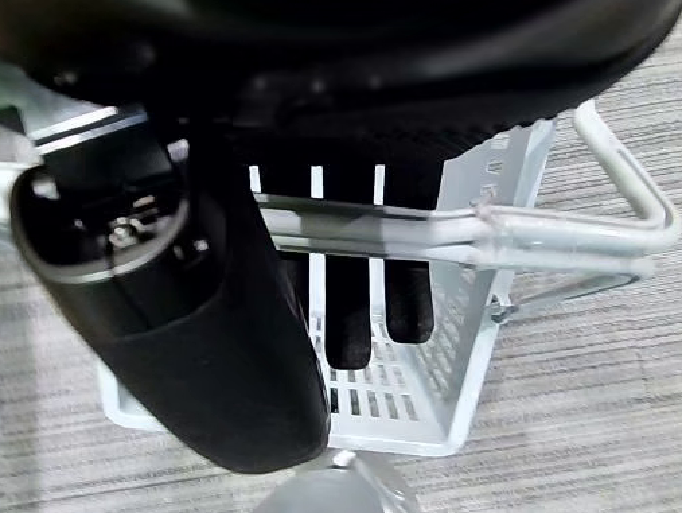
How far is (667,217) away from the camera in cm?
12.4

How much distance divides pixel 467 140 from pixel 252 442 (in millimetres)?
68

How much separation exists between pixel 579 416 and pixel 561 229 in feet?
2.166

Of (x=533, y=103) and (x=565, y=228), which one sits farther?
(x=565, y=228)

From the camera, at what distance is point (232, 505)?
1.953 feet

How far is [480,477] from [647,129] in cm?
63.1

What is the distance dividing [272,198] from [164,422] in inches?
2.31

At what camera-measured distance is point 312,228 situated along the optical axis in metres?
0.105

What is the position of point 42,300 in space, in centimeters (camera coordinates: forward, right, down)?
(65.3, -49.7, 7.3)

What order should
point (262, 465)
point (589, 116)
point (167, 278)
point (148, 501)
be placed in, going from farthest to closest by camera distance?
point (148, 501), point (589, 116), point (262, 465), point (167, 278)

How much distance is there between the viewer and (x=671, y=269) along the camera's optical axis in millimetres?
682

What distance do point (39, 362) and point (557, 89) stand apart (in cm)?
80.1

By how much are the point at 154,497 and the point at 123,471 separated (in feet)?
0.211

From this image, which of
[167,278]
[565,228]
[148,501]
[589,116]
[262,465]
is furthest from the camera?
[148,501]

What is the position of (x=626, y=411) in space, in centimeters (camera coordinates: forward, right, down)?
(63.6, 44.1, 24.1)

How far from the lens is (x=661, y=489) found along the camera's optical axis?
2.015ft

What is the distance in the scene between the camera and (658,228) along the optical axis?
0.120m

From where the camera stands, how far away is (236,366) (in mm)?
62

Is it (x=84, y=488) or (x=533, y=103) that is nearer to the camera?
(x=533, y=103)

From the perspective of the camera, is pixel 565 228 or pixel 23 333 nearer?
pixel 565 228

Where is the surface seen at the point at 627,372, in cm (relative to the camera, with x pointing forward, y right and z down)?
(64.8, 44.7, 18.2)

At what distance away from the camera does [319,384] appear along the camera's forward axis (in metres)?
0.085

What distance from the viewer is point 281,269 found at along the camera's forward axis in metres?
0.072
